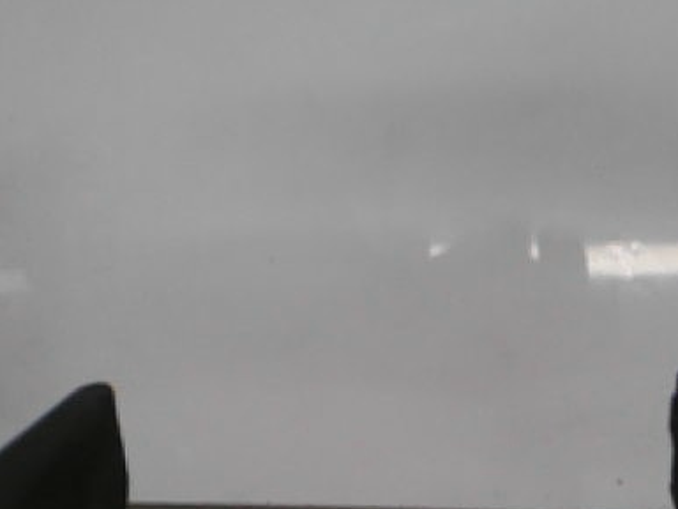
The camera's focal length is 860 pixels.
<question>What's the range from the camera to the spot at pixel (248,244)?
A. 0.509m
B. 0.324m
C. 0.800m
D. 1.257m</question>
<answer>B.</answer>
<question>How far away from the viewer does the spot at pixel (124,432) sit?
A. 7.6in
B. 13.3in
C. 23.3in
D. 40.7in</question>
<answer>B.</answer>
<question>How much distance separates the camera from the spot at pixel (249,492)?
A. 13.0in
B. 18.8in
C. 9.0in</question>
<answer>A.</answer>
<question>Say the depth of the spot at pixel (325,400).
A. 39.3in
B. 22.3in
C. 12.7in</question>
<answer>C.</answer>
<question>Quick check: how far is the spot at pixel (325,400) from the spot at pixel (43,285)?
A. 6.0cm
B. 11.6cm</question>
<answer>B.</answer>
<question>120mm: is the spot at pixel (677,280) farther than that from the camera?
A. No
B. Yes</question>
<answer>B.</answer>
